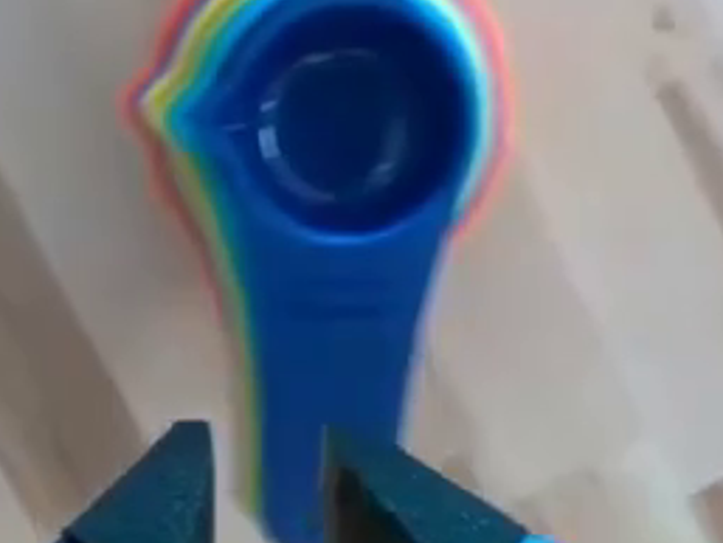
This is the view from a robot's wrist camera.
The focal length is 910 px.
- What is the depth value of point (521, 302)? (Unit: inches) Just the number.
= 11
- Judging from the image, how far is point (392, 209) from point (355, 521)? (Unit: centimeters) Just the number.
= 12
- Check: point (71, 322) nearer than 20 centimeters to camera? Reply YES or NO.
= NO
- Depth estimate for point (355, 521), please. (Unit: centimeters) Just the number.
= 9
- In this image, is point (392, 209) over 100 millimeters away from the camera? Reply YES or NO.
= YES
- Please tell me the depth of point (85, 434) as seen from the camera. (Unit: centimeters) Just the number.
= 27
